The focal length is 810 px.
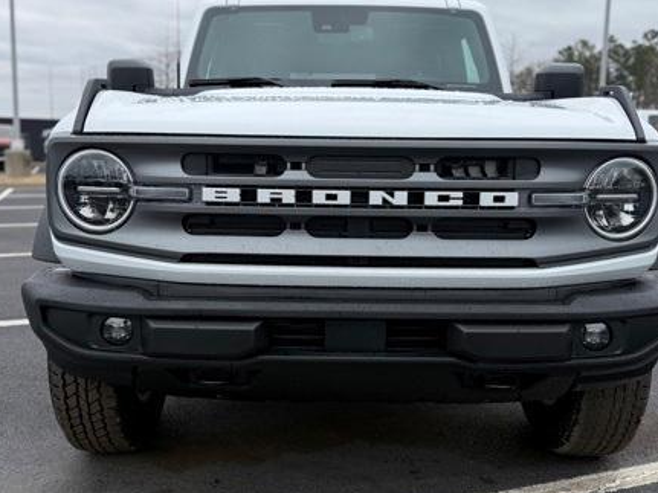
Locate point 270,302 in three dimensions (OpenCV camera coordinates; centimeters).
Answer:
(-17, 16, 234)

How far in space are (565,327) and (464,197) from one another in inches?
19.0

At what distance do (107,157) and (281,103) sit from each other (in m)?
0.59

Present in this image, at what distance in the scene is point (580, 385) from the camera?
255 centimetres

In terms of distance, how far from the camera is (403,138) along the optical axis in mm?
2401

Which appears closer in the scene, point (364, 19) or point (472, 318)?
point (472, 318)

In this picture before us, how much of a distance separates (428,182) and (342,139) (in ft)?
0.93

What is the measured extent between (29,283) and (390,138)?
120 centimetres

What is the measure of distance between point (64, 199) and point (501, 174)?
4.41 feet

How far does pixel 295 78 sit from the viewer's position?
12.8 ft

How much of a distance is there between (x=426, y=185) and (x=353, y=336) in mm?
498

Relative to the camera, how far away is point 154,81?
146 inches

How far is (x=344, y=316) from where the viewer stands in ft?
7.62

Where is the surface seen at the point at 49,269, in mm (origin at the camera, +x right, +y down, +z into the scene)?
(-898, 73, 2590)

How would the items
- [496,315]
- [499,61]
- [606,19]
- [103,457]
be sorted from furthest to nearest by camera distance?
[606,19] → [499,61] → [103,457] → [496,315]

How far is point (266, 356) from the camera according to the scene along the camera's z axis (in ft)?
7.77

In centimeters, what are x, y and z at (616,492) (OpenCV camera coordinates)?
(106, 90, 297)

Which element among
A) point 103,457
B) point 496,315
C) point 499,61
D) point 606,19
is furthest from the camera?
point 606,19

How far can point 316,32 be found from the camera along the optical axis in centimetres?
415

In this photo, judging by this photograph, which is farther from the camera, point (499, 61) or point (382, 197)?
point (499, 61)

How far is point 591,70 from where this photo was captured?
5866cm

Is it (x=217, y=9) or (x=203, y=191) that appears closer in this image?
(x=203, y=191)

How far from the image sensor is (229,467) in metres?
3.15
